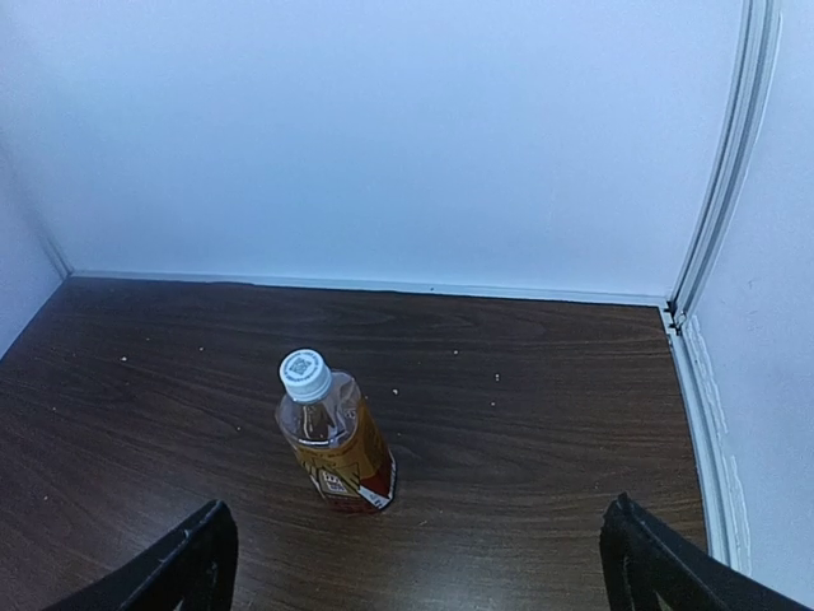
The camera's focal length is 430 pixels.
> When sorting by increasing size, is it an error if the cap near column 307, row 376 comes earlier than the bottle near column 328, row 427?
no
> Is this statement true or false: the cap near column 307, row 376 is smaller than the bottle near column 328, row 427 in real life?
true
